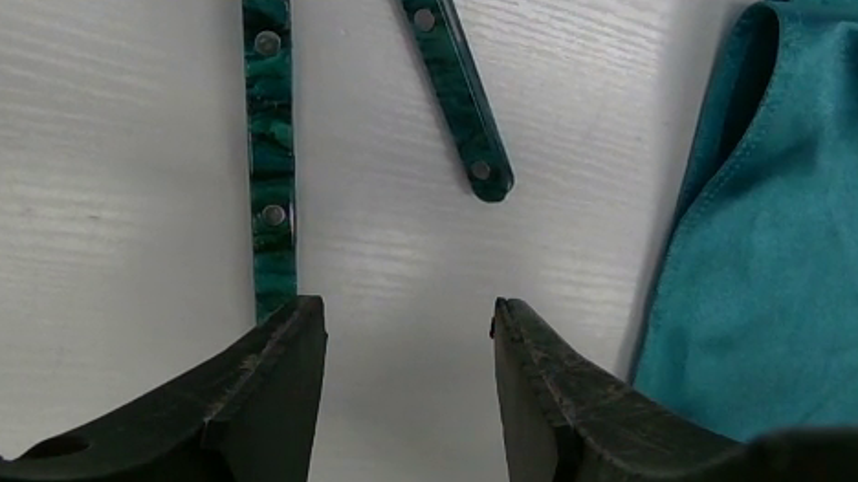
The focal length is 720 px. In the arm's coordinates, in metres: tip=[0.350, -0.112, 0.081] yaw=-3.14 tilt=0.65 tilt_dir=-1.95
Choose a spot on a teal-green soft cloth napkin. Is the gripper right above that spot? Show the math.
Teal-green soft cloth napkin: at (836, 290)
Going straight down, the gripper lands at: (352, 221)
Gap right in the image ≈ 0.188 m
Gap up in the image ≈ -0.044 m
Image right, in the arm's axes = (cos(yaw), sin(yaw)) = (cos(-3.14), sin(-3.14)) = (-1.000, -0.002)
Image up, in the arm's axes = (-sin(yaw), cos(yaw)) = (0.002, -1.000)
Move = gap right × image right + gap up × image up = 0.188 × (-1.000, -0.002) + (-0.044) × (0.002, -1.000) = (-0.188, 0.044) m
Target = tip + move = (0.350, -0.112) + (-0.188, 0.044) = (0.162, -0.068) m
Distance to move = √((-0.188)² + 0.044²) = 0.193 m
Lined up (within 0.02 m)? 0.193 ≥ 0.02, so no
